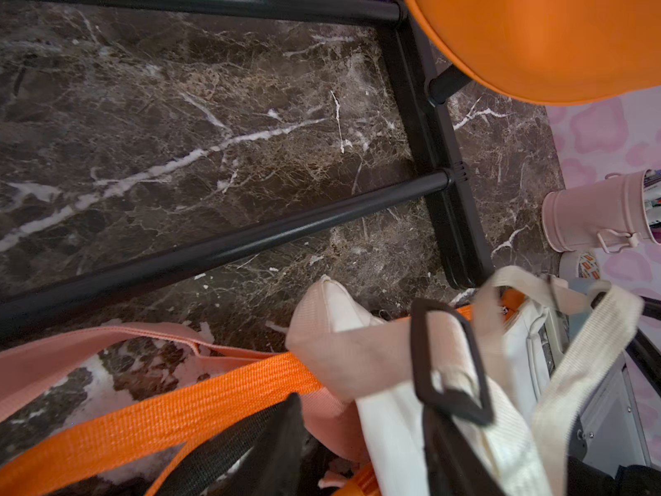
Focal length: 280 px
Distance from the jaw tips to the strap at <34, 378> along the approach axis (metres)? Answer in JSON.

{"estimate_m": 0.039}

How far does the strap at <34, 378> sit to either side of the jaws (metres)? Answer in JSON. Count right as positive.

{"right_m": -0.170}

